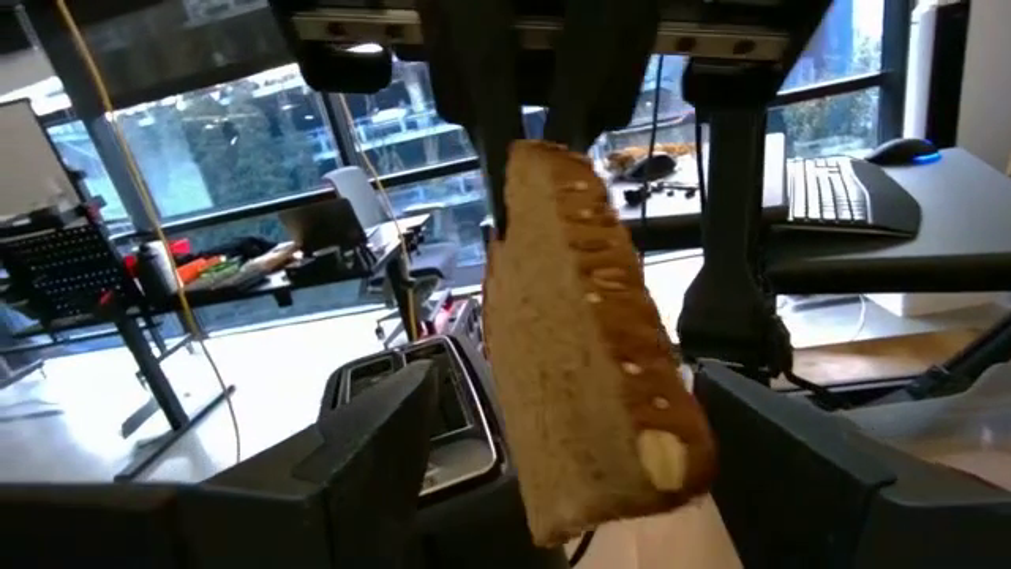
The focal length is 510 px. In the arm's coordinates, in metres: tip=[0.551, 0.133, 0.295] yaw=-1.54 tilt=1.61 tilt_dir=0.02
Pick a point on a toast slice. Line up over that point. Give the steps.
Toast slice: pixel (608, 437)
Spot straight below the gripper: (557, 378)
Error right in the picture ≈ 0.006 m
Error up in the picture ≈ -0.025 m
Picture right, in the arm's axes = (cos(yaw), sin(yaw)) = (cos(-1.54), sin(-1.54)) = (0.031, -1.000)
Picture up, in the arm's axes = (-sin(yaw), cos(yaw)) = (1.000, 0.031)
Move = error right × picture right + error up × picture up = 0.006 × (0.031, -1.000) + (-0.025) × (1.000, 0.031) = (-0.025, -0.007) m
Target = tip + move = (0.551, 0.133) + (-0.025, -0.007) = (0.526, 0.126) m
Length of the move = √((-0.025)² + (-0.007)²) = 0.026 m
Lined up before the move (within 0.02 m)? 0.026 ≥ 0.02, so no
